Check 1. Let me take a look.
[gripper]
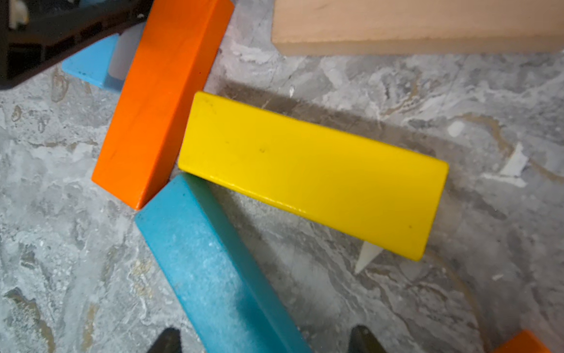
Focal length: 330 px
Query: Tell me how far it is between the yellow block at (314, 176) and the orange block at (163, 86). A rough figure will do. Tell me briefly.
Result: They're about 7 cm apart.
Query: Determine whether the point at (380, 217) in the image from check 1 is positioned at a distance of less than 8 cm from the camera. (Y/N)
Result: N
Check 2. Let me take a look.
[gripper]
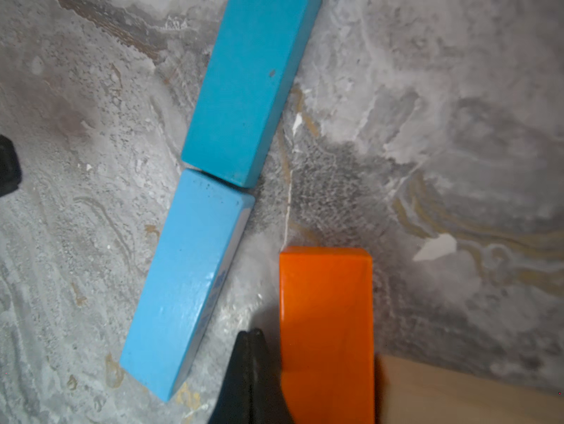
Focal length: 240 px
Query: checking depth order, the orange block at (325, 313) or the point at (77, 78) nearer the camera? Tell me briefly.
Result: The orange block at (325, 313) is closer.
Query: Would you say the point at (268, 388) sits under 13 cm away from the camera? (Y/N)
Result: Y
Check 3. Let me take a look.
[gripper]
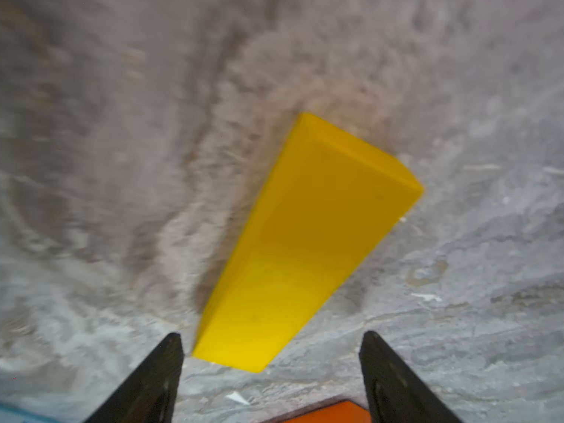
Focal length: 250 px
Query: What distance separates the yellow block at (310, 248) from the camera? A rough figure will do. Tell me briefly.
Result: Around 7 cm.
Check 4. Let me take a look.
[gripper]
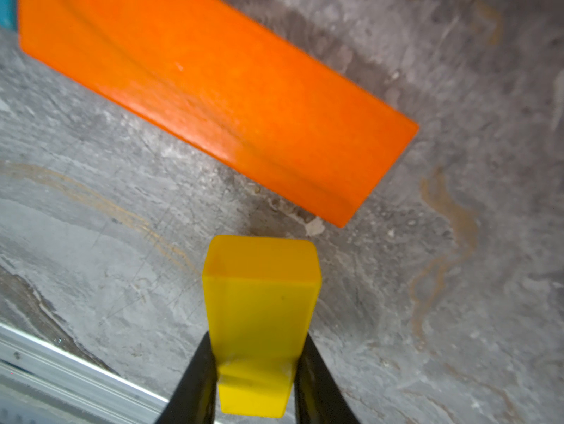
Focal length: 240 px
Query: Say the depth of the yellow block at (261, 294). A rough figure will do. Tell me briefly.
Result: I'd estimate 6 cm.
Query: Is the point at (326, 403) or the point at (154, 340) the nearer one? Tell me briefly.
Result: The point at (326, 403), I think.
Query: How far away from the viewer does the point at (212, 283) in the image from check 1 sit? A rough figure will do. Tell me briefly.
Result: It's about 12 cm away.
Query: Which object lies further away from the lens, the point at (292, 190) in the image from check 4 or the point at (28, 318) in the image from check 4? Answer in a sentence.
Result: It would be the point at (28, 318) in the image from check 4.
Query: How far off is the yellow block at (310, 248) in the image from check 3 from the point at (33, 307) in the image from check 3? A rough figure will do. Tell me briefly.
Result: Straight line: 13 cm.
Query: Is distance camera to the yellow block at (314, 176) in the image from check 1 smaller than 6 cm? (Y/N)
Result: N
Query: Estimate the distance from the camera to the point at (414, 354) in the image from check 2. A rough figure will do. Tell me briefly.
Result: 9 cm from the camera.
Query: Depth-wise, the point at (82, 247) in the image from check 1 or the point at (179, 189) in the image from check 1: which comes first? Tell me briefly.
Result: Closer: the point at (179, 189) in the image from check 1
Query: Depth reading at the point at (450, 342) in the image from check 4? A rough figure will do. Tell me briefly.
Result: 10 cm from the camera.
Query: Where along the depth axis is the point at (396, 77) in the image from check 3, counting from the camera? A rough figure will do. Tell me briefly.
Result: It's 6 cm away.
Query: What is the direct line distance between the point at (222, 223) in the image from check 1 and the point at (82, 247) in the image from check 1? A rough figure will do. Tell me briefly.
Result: Straight line: 8 cm.
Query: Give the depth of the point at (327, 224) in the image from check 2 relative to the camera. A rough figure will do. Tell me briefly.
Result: I'd estimate 9 cm.
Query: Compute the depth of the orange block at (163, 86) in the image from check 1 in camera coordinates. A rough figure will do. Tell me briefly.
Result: Close to 13 cm.
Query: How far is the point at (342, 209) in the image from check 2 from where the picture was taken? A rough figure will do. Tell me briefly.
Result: About 9 cm.
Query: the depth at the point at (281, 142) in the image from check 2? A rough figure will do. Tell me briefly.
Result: 9 cm from the camera.
